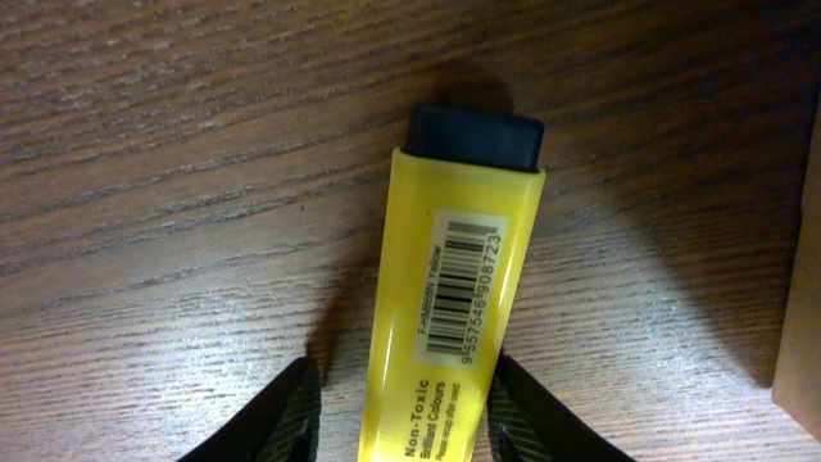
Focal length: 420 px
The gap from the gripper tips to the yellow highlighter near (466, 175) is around 2.0 in.
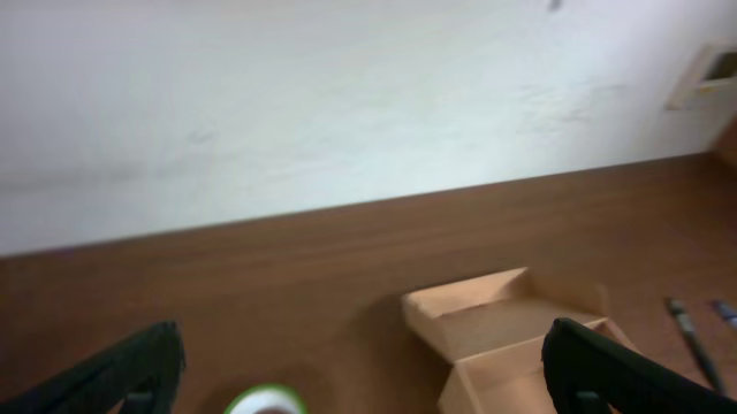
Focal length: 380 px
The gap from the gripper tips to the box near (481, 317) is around 16.6 in.
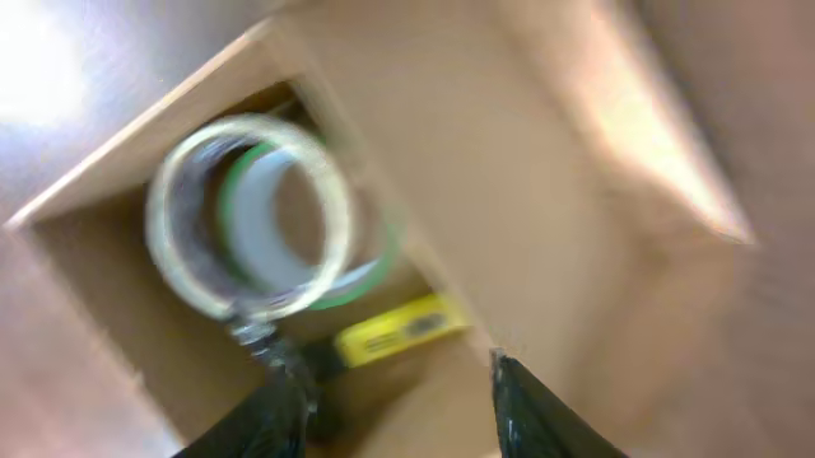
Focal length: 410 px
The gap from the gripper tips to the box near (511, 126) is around 5.5 in.
